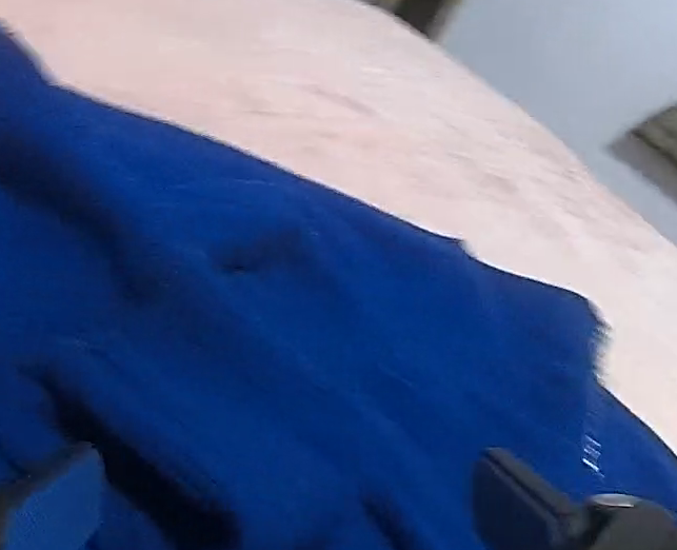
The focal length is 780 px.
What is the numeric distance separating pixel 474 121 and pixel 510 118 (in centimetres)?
9.9

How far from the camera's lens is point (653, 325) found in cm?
44.6

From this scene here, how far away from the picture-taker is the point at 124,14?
38.5 cm

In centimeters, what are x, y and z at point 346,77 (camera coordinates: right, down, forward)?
(0.6, -12.7, 49.2)

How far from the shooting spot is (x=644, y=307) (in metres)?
0.461

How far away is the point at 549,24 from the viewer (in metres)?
1.409

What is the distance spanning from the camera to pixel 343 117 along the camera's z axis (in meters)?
0.428

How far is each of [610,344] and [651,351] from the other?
4.1 centimetres

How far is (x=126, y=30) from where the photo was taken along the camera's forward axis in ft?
1.209

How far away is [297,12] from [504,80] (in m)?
1.003

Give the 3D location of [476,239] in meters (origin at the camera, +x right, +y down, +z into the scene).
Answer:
(0.070, -0.018, 0.392)

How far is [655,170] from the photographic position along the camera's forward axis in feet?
4.568

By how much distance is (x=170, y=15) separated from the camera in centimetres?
41.7

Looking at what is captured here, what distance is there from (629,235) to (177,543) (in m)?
0.493

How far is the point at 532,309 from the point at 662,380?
112mm

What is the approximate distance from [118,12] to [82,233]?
0.746 ft

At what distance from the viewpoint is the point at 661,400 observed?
367mm

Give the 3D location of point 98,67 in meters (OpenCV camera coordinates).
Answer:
(-0.104, -0.090, 0.322)
